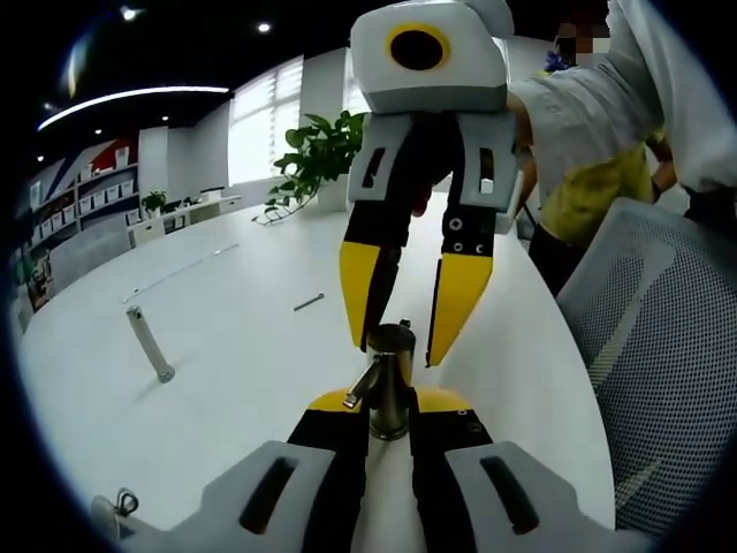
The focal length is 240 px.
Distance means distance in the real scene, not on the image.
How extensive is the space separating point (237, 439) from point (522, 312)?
267mm

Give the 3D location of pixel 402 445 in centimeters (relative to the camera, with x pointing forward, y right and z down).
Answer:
(10.8, 0.9, 8.7)

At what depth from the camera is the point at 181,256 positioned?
1.320 ft

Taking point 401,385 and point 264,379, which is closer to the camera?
point 401,385

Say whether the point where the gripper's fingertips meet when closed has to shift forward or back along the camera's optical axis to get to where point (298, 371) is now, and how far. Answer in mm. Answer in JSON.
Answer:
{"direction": "forward", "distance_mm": 40}

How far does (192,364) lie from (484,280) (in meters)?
0.215

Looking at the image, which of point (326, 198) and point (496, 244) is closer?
point (496, 244)

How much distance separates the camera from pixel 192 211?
105.60 inches

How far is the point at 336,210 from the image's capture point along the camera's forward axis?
0.783 meters

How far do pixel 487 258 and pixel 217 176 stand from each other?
4728 millimetres

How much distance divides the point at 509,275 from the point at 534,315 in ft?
0.341

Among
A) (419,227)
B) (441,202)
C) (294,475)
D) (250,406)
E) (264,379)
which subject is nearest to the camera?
(294,475)

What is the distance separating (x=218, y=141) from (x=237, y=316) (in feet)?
15.254

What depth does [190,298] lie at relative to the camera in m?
0.240

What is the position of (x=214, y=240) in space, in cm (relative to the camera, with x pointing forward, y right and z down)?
(50.9, -43.9, -10.5)

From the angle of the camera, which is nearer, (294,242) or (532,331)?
(532,331)

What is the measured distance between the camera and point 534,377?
14.4 cm

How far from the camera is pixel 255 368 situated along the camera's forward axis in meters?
0.154

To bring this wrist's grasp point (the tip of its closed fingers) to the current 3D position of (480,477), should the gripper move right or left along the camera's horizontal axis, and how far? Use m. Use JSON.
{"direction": "right", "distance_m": 0.021}

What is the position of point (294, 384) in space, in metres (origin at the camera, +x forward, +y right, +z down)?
(0.144, -0.061, 0.069)

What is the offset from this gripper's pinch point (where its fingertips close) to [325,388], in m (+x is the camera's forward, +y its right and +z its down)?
(0.027, -0.042, 0.011)

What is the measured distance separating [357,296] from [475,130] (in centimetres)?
10.1

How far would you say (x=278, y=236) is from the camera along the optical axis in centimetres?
50.1

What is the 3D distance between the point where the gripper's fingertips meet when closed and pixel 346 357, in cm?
6.5

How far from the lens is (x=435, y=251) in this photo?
15.70 inches

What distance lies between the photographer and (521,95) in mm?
122

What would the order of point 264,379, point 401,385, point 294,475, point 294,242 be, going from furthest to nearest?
point 294,242 → point 264,379 → point 401,385 → point 294,475
